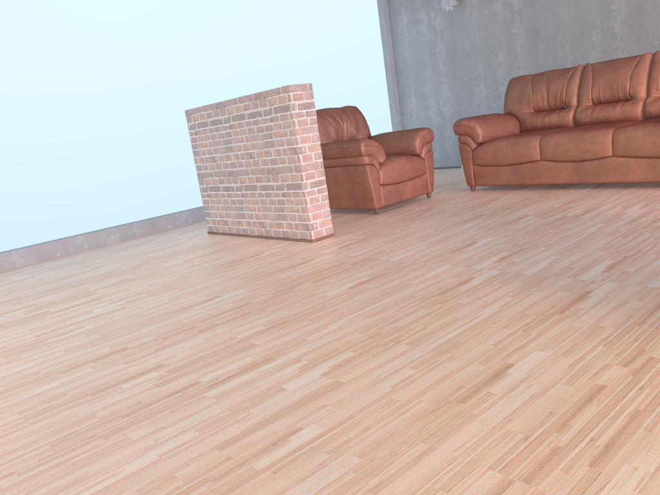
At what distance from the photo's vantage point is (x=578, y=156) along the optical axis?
14.3 ft

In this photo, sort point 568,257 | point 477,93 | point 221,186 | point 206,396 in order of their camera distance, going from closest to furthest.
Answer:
point 206,396 < point 568,257 < point 221,186 < point 477,93

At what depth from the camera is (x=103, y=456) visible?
152cm

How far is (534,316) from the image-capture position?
205 centimetres

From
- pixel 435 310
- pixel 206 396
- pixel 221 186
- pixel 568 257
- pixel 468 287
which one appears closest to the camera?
pixel 206 396

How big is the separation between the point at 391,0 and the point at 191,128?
3.96 metres

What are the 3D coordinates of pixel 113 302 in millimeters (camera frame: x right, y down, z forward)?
(-1181, 300, 3112)

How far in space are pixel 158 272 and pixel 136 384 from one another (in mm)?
1814

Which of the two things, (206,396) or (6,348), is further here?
(6,348)

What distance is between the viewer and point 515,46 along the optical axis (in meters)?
6.34

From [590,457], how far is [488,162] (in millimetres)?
3983

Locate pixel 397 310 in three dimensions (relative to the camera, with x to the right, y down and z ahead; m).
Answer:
(0.28, 0.26, 2.31)

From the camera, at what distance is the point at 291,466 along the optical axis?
1350mm

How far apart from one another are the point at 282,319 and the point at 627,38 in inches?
194

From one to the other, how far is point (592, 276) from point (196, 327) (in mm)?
1691

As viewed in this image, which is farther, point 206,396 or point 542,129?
point 542,129

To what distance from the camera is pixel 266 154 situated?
13.4 ft

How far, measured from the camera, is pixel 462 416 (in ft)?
4.78

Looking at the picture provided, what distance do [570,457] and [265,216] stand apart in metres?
3.28

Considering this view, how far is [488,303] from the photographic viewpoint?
7.38ft

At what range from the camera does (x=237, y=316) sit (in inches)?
100

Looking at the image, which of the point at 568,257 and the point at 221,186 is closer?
the point at 568,257

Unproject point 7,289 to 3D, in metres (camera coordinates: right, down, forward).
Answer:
(-2.18, 0.29, 3.87)
